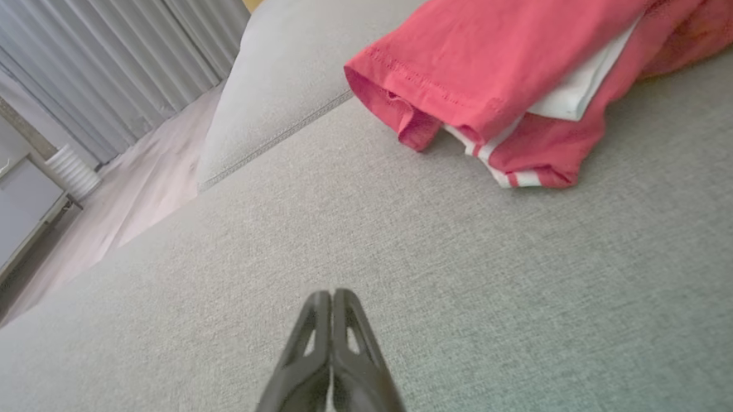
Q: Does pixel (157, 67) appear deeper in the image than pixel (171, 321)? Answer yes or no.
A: yes
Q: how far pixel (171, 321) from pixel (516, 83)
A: 9.5 in
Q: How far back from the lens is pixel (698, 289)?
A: 5.5 in
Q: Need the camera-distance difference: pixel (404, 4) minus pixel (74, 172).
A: -89.6 in
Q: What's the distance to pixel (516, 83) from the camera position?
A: 7.7 in
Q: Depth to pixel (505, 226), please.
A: 7.6 in
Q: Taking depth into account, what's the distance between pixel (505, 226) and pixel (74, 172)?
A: 141.8 in
